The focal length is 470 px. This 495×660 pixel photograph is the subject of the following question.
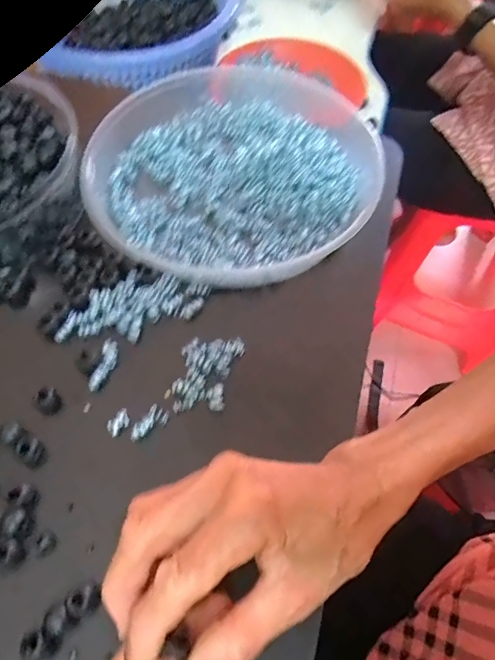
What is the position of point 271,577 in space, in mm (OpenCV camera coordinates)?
(10, 108, 203)

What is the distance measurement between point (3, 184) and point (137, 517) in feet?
0.888

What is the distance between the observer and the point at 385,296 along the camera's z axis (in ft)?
3.738

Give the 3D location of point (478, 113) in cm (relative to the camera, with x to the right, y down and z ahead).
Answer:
(34.9, -32.6, 70.3)

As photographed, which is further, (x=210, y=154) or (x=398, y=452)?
(x=210, y=154)

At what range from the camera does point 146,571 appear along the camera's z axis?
0.672 feet

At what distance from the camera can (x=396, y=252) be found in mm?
1054

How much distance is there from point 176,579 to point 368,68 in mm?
700

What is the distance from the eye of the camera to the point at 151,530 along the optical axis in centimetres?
20.4

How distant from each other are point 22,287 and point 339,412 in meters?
0.253

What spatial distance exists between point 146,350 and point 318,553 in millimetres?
191

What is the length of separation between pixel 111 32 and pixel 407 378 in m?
0.926

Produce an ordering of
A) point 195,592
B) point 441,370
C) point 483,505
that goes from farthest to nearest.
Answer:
point 441,370, point 483,505, point 195,592

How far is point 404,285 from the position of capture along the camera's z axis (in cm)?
109.0

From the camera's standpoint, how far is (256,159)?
1.324 feet

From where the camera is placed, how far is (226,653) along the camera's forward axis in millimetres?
193

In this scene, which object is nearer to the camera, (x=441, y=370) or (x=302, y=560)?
(x=302, y=560)

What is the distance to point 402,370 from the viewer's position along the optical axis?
114.0 cm

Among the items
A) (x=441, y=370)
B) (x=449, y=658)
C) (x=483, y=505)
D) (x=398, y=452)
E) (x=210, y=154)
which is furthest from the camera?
(x=441, y=370)

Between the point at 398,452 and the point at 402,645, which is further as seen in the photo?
the point at 402,645

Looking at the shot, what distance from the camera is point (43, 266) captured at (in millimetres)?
365

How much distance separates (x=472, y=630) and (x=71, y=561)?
0.911 ft

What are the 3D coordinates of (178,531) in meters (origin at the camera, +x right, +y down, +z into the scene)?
(-0.031, 0.089, 0.206)
